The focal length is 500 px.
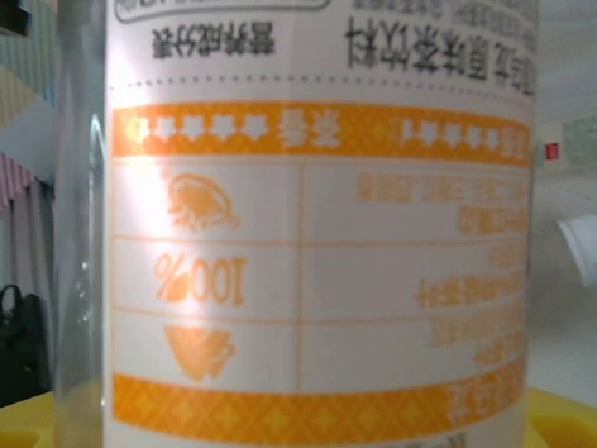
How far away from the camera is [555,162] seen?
0.262 m

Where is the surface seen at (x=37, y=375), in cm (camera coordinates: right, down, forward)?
(-22.1, 12.8, 40.9)

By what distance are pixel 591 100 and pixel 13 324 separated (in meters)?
0.504

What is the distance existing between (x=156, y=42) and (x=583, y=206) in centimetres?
28.2

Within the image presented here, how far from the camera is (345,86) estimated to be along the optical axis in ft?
0.148

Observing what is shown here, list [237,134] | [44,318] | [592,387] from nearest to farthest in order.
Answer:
[237,134]
[592,387]
[44,318]

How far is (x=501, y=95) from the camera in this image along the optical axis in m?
0.054

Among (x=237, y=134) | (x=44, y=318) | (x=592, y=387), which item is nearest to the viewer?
(x=237, y=134)

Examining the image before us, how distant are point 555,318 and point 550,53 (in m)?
0.186

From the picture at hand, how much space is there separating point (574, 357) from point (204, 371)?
0.792 ft

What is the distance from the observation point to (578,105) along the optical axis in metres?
0.305

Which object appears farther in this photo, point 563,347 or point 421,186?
point 563,347

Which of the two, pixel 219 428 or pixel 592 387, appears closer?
pixel 219 428

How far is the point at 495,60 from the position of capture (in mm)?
53

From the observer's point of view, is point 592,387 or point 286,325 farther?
point 592,387

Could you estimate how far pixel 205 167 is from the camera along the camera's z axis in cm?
4.5

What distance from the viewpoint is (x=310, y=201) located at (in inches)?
1.78

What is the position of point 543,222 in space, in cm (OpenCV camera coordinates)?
(13.4, -0.1, 28.1)

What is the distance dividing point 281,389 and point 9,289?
55.0 cm

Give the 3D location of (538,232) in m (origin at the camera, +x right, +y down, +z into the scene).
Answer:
(0.131, 0.004, 0.279)

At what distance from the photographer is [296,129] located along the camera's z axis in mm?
45

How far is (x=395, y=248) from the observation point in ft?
0.154

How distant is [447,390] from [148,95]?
0.133ft
